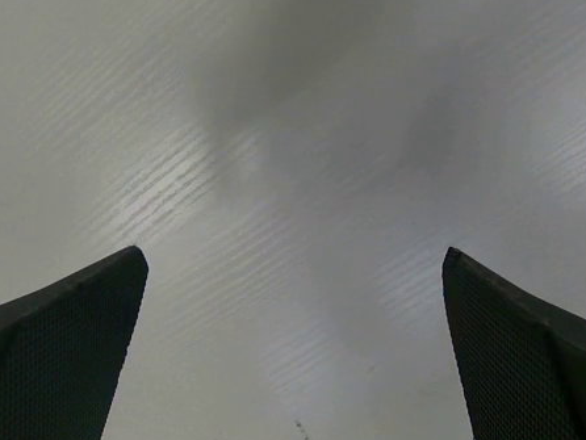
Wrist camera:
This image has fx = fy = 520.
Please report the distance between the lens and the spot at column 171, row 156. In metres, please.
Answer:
Approx. 0.240 metres
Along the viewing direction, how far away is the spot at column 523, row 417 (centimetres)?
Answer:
Approx. 9.0 centimetres
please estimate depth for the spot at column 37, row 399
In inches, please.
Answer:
Approx. 3.7 inches
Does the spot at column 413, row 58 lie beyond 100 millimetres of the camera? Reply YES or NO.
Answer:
YES
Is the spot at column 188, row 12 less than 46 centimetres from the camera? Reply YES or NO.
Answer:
YES
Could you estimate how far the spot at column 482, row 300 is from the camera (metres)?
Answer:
Approx. 0.111 metres
